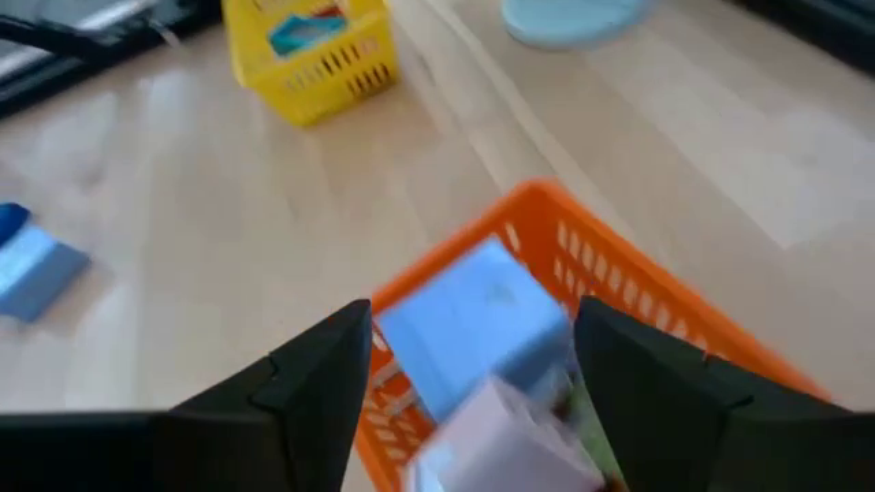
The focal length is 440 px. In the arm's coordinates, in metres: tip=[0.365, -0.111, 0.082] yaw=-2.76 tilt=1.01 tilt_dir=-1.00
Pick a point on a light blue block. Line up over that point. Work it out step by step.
Light blue block: at (472, 328)
Where the gripper would land: (503, 368)
Gap right in the image ≈ -0.008 m
Gap up in the image ≈ 0.014 m
Image right, in the arm's axes = (cos(yaw), sin(yaw)) = (cos(-2.76), sin(-2.76)) = (-0.928, -0.372)
Image up, in the arm's axes = (-sin(yaw), cos(yaw)) = (0.372, -0.928)
Move = gap right * image right + gap up * image up = -0.008 * (-0.928, -0.372) + 0.014 * (0.372, -0.928) = (0.013, -0.010) m
Goal = tip + move = (0.365, -0.111) + (0.013, -0.010) = (0.378, -0.121) m
Length of the move = sqrt(0.013^2 + (-0.010)^2) = 0.016 m
Already lined up (within 0.02 m)? 0.016 < 0.02, so yes
